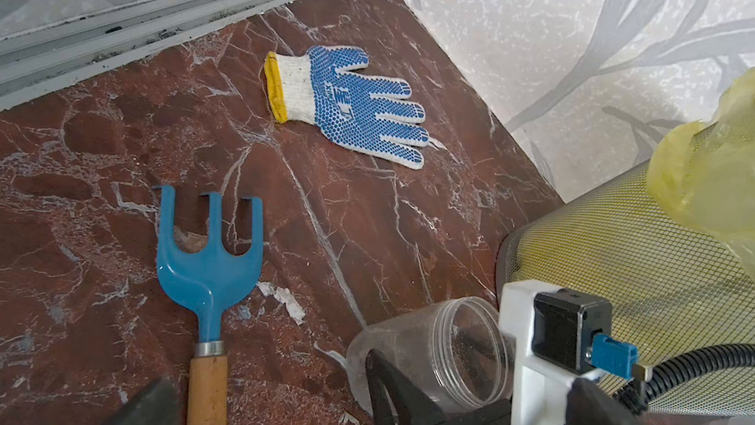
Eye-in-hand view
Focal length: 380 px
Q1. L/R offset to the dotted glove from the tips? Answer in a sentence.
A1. That's 0.026 meters to the left.

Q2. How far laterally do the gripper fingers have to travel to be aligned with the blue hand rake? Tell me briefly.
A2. Close to 0.112 meters to the left.

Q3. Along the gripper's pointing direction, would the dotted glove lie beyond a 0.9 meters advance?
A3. No

